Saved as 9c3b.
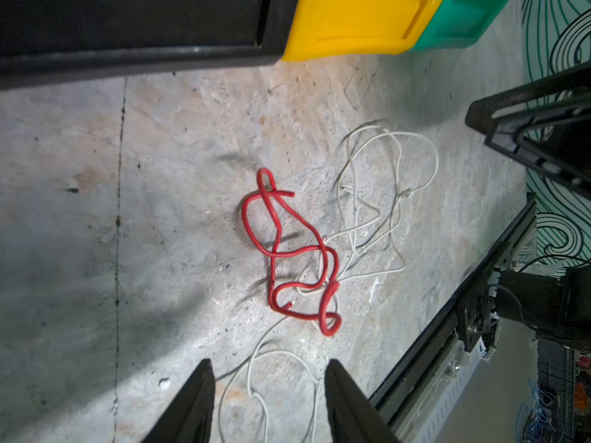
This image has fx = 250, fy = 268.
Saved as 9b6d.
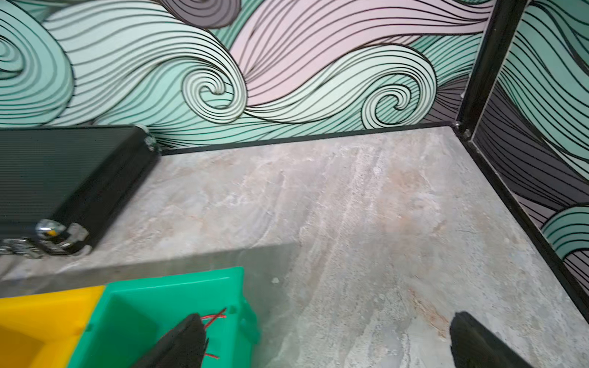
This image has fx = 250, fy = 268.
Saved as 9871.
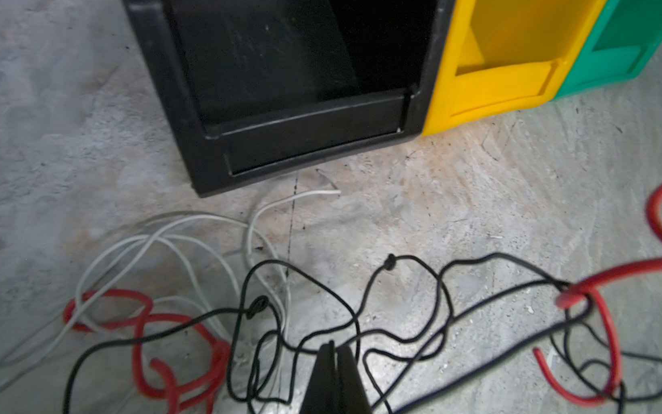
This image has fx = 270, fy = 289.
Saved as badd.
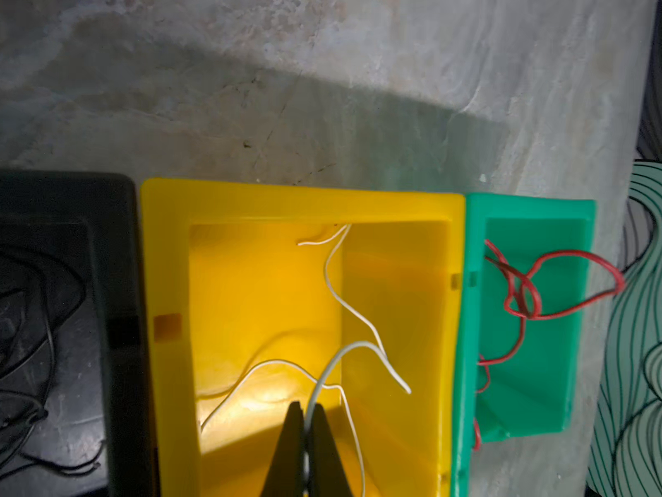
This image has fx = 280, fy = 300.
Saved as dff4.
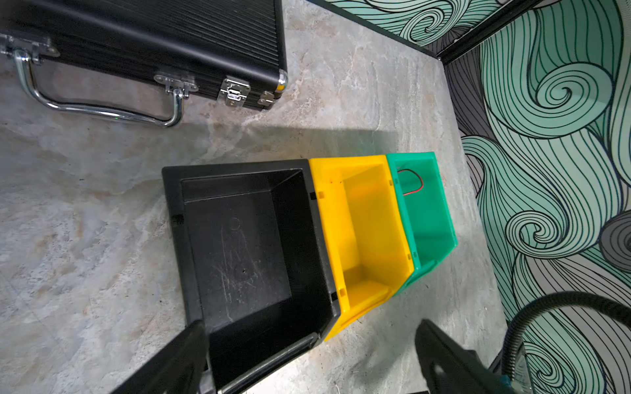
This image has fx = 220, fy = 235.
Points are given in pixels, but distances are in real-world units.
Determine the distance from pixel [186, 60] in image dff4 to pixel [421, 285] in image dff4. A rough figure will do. They're about 45 cm apart.
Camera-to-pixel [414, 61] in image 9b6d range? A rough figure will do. Around 42 cm.
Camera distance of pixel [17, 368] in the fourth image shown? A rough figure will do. 10 cm from the camera.
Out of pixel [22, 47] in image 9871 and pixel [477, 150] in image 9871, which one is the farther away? Pixel [477, 150] in image 9871 lies farther out.
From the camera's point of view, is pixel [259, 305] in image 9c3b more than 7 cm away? yep
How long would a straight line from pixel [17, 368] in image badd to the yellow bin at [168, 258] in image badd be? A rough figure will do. Approximately 11 cm.
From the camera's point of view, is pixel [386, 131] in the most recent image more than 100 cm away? nope
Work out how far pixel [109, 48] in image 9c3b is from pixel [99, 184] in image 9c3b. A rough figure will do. roughly 5 cm
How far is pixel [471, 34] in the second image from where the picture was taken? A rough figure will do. Maybe 38 cm.
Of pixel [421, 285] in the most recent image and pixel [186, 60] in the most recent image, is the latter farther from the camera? nope
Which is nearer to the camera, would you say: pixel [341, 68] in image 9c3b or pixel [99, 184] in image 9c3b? It's pixel [99, 184] in image 9c3b.
